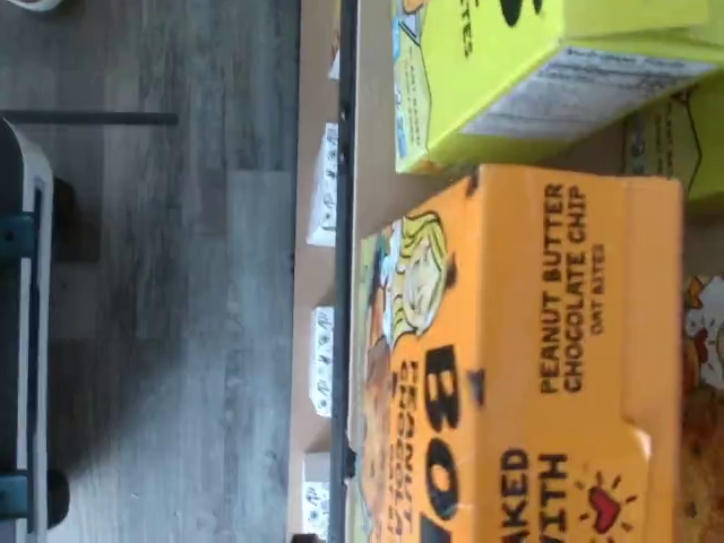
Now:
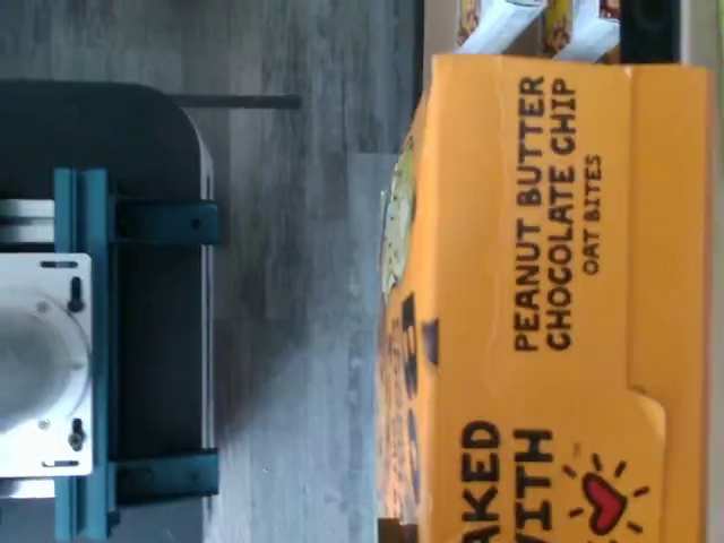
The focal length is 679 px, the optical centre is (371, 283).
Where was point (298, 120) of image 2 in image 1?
[175, 136]
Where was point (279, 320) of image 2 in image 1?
[152, 339]
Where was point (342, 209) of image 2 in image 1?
[220, 227]
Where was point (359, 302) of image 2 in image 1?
[237, 320]
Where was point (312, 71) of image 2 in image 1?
[191, 88]
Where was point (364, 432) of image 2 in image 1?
[240, 454]
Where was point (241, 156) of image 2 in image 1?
[115, 172]
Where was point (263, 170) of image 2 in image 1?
[137, 186]
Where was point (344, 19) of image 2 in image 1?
[224, 38]
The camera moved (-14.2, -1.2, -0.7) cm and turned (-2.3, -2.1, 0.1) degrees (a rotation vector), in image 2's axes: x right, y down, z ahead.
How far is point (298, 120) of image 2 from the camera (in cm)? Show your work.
In image 1: (175, 136)
Lens distortion: small
With the camera's turn undone = (175, 136) rotated by (2.3, 2.1, -0.1) degrees = (200, 109)
Shift in x = 200 − 298 = -98 px
Pixels from centre = 200 − 371 = -171 px
Depth = (focal length × move right − pixels from centre × move ahead) / shift = (679 × (-14.2) − (-171) × (-0.7)) / (-98) = (-9641.8 − 119.7) / (-98) = -9761.5 / (-98) = 99.6 cm
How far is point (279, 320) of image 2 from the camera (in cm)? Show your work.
In image 1: (152, 339)
Lens distortion: small
With the camera's turn undone = (152, 339) rotated by (2.3, 2.1, -0.1) degrees = (180, 312)
Shift in x = 180 − 279 = -99 px
Pixels from centre = 180 − 371 = -191 px
Depth = (focal length × move right − pixels from centre × move ahead) / shift = (679 × (-14.2) − (-191) × (-0.7)) / (-99) = (-9641.8 − 133.7) / (-99) = -9775.5 / (-99) = 98.7 cm
